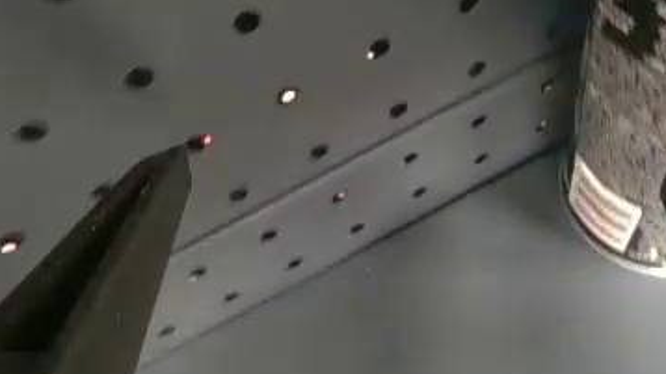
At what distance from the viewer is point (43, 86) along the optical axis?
12.2 cm

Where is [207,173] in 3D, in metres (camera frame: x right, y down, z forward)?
(-0.032, -0.003, 0.159)

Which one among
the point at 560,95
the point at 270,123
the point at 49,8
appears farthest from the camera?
the point at 560,95

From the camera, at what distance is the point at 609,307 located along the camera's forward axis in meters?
0.19

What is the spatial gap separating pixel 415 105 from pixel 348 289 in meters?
0.08

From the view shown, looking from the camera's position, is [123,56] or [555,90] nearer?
[123,56]

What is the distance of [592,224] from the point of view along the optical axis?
18.1cm

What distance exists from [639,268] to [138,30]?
0.16 metres

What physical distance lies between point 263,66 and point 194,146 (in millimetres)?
28

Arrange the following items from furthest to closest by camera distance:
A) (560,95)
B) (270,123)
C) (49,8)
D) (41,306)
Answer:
(560,95)
(270,123)
(49,8)
(41,306)

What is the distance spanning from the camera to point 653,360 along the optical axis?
18.0cm

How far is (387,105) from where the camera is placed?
0.544 feet

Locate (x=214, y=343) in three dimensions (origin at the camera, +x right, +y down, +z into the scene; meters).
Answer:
(-0.041, 0.056, 0.218)

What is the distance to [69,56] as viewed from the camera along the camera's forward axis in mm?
119

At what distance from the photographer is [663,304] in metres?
0.19

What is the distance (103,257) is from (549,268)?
15.1 cm

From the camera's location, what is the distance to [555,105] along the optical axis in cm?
19.9

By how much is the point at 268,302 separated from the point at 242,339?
0.02 metres

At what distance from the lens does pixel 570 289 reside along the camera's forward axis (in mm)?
196

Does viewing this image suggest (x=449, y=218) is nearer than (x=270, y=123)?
No

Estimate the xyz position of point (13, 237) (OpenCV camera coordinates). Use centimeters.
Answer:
(-7.5, 1.2, 14.9)

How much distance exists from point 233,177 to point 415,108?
0.05m
